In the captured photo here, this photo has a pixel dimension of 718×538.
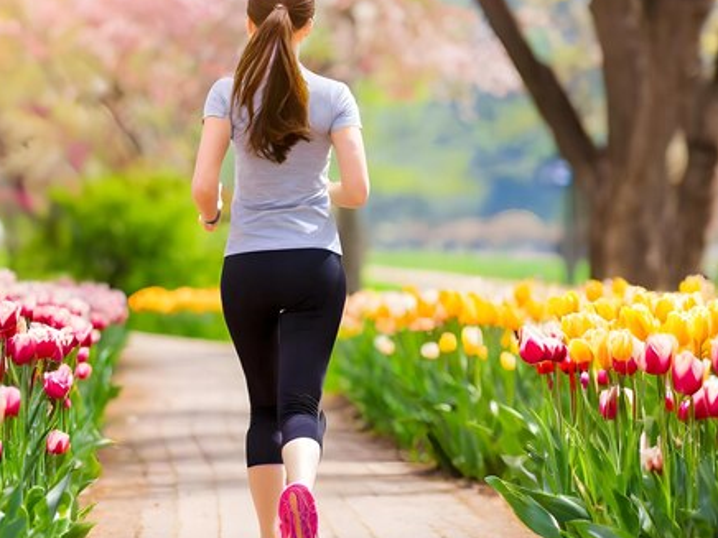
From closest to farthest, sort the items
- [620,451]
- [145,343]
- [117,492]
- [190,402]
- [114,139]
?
[620,451]
[117,492]
[190,402]
[145,343]
[114,139]

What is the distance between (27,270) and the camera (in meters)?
48.3

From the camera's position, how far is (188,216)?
157ft

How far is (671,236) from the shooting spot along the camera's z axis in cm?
2739

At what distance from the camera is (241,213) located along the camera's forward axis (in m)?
10.6

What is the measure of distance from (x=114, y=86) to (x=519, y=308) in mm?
43573

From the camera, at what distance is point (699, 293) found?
39.7ft

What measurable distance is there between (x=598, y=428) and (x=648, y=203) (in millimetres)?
15478

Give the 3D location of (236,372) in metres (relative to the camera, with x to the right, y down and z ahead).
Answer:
(-1.11, 0.93, 31.27)

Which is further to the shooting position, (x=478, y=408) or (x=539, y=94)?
(x=539, y=94)

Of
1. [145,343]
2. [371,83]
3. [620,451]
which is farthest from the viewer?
[371,83]

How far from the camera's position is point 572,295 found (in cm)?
1261

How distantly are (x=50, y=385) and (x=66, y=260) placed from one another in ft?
121

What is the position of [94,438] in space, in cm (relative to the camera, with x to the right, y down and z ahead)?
(-105, 67, 1380)

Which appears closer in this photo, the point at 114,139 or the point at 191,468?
the point at 191,468

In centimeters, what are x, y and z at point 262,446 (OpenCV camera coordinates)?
(-30, 56, 1089)

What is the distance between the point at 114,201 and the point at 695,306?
36.3m

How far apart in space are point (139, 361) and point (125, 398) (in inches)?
296

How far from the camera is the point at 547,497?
990 cm

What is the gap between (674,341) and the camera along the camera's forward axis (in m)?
9.34

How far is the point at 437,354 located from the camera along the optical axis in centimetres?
1755

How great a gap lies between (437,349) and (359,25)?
112 ft

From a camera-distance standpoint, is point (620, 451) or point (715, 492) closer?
point (715, 492)
